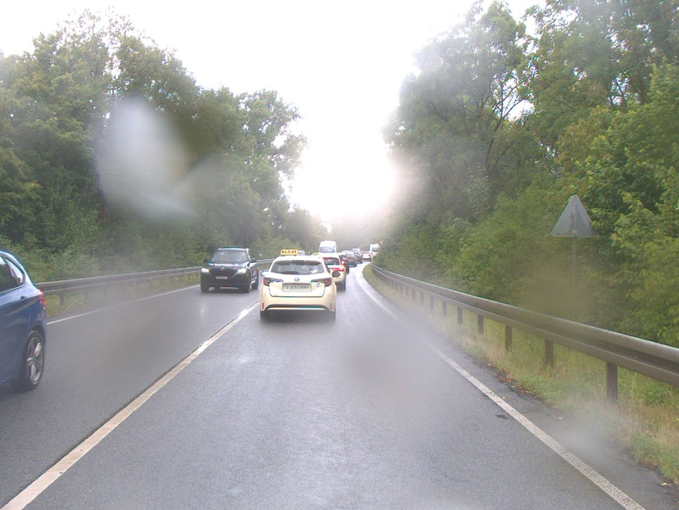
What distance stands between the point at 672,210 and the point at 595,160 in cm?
415

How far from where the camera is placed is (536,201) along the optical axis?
24.2 meters

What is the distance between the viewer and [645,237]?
1133 cm

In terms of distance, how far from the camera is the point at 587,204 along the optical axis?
16342mm

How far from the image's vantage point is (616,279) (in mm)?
12505

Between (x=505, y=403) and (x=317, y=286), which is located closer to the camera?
(x=505, y=403)

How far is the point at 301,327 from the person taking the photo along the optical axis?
15.8 meters

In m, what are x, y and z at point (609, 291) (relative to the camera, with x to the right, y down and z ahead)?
(4.73, 0.61, 13.12)

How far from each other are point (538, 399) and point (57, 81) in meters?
25.7

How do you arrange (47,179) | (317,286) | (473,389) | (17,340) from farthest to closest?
(47,179) > (317,286) > (473,389) > (17,340)

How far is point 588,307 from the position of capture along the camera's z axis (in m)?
14.0

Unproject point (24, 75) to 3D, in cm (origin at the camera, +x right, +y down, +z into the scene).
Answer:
(-1316, -716, 3061)

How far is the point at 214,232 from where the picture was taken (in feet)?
194

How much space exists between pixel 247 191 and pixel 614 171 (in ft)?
179

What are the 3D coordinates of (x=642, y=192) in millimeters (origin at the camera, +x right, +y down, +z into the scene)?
(5314, -1044, 13112)

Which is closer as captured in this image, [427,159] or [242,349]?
[242,349]

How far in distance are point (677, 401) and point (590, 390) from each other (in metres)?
0.93

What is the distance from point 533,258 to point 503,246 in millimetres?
3753

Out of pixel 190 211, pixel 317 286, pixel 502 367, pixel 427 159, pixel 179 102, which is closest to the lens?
pixel 502 367

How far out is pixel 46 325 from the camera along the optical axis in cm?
839

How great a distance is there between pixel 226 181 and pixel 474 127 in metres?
29.4

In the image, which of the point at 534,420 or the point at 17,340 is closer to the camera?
the point at 534,420

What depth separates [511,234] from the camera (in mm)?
22039
